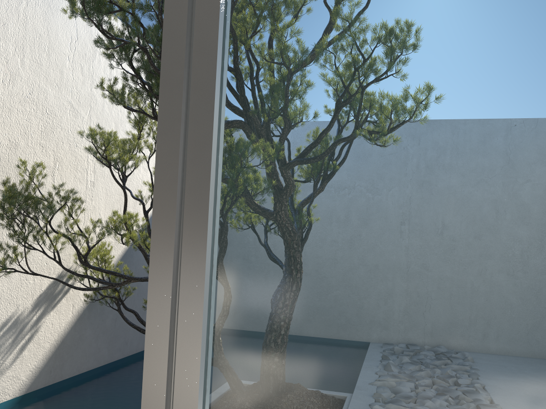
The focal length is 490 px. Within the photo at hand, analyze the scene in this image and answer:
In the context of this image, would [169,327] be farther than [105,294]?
No

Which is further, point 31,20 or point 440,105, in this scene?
point 31,20

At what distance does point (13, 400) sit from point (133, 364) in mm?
1349

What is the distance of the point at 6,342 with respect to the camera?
3137 millimetres

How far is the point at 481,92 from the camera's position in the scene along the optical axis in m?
0.31

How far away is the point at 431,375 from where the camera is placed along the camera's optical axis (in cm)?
30

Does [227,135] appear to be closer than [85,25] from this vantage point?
Yes

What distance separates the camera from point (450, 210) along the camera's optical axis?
307mm

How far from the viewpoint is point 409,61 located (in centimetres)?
32

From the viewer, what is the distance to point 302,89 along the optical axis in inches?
13.3

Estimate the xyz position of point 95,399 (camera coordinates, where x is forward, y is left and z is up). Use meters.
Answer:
(3.39, 1.25, -1.38)

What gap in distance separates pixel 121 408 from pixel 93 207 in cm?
163

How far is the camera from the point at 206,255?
332 mm

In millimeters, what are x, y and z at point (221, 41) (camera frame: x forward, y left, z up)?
(352, 36, 113)

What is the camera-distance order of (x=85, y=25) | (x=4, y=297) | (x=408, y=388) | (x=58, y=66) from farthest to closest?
(x=85, y=25)
(x=58, y=66)
(x=4, y=297)
(x=408, y=388)

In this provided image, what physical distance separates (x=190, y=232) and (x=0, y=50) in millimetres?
3363

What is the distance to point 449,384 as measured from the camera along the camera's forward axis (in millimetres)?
296

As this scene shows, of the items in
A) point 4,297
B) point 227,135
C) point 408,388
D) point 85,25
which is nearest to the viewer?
point 408,388

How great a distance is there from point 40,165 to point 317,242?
3.06m

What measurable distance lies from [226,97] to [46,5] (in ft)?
12.3

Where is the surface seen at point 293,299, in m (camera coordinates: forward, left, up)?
(0.33, -0.01, -0.06)

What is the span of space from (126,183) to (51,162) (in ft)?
3.27

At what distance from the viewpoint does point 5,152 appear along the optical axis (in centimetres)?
315
